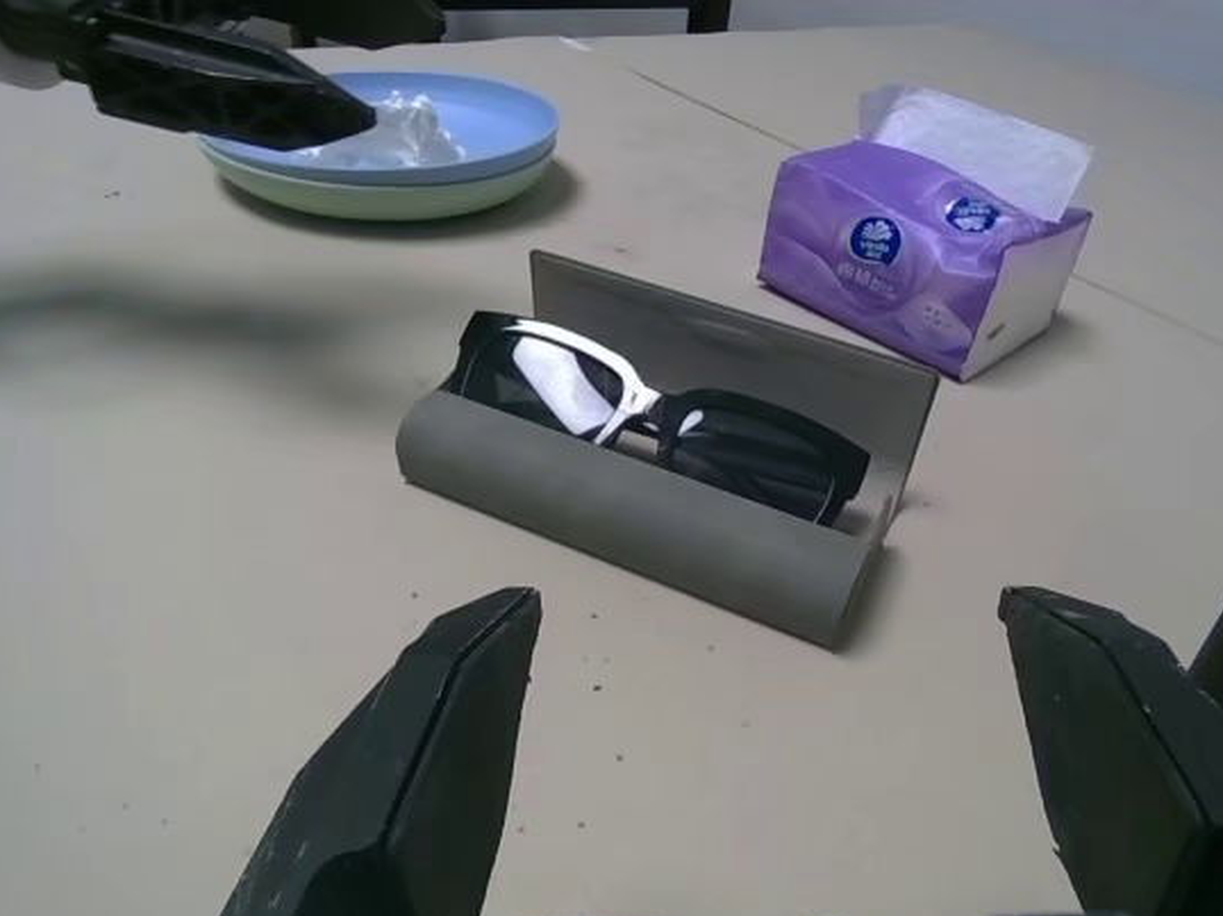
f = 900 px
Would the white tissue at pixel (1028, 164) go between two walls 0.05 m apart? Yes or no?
Yes.
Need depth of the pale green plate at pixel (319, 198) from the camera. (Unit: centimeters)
42.1 cm.
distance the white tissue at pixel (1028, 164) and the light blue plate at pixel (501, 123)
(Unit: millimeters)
314 mm.
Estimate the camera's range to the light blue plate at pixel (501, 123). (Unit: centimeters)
53.5 cm.
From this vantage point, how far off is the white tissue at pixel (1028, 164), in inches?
14.8 in.
